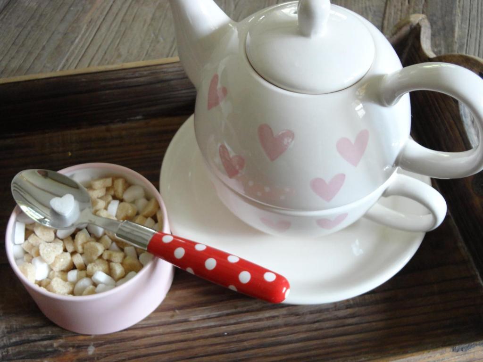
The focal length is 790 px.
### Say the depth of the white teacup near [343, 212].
38.9 cm

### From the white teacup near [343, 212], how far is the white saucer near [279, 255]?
6.0 cm

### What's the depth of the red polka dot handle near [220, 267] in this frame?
39.6 cm

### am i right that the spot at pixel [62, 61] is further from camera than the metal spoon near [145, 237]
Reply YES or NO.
YES

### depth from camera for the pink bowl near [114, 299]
39.8 cm

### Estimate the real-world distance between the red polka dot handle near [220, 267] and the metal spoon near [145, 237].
4.4 cm

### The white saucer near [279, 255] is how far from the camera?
43.5 cm

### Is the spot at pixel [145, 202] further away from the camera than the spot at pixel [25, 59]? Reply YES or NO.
NO

